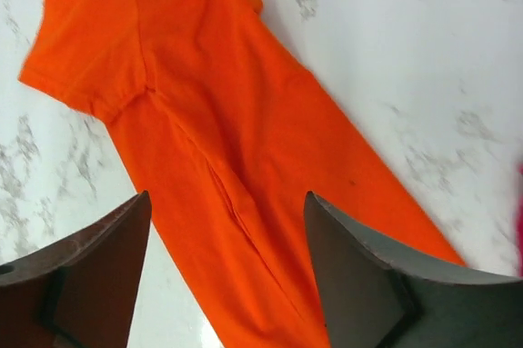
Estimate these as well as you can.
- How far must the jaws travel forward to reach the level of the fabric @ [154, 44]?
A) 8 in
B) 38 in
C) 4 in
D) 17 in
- A
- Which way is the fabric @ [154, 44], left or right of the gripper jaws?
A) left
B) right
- A
